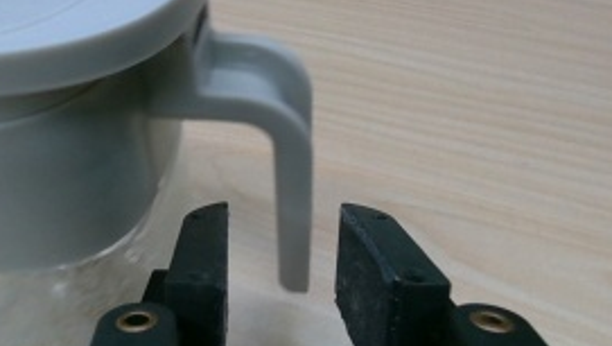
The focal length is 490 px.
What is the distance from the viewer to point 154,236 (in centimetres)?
18.2

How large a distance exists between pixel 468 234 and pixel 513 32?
16.4 cm

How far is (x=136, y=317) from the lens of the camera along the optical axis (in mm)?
67

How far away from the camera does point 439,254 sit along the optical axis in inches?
7.44

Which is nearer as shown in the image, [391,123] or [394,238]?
[394,238]

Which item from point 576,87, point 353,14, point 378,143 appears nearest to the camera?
point 378,143

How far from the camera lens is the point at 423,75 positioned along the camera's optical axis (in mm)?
272

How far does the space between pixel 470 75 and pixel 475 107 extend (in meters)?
0.03

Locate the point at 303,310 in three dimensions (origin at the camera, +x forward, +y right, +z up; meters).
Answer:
(0.166, -0.001, -0.047)

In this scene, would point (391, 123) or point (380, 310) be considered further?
point (391, 123)

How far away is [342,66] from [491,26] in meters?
0.10

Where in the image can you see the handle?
(276, 134)

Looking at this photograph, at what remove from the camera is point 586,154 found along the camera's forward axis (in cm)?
23.7

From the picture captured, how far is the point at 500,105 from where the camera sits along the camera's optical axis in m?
0.26

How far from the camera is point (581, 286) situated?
18.5cm

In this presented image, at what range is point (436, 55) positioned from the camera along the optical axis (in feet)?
0.94

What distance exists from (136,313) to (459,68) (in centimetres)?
24.8

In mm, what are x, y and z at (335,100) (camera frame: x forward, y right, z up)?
(251, 13, 35)
